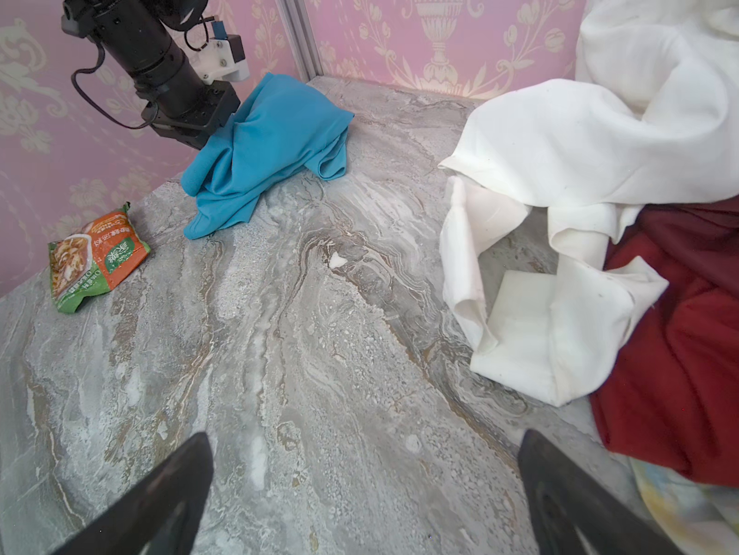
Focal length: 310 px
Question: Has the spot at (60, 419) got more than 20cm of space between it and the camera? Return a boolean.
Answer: true

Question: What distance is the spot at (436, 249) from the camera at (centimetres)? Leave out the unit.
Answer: 30.7

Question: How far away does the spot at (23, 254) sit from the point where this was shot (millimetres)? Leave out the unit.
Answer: 471

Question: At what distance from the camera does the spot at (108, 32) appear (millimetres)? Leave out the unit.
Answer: 264

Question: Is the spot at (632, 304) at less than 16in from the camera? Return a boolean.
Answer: true

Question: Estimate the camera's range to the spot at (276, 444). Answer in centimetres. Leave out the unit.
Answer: 23.4

